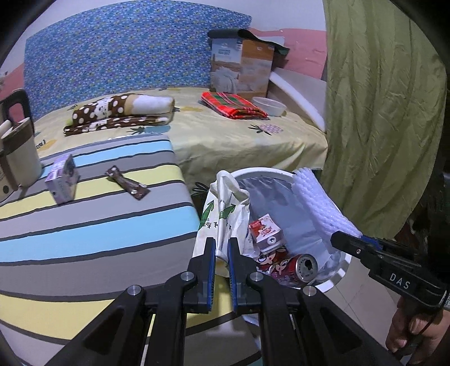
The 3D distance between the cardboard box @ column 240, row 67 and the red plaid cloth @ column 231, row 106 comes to 16.0 inches.
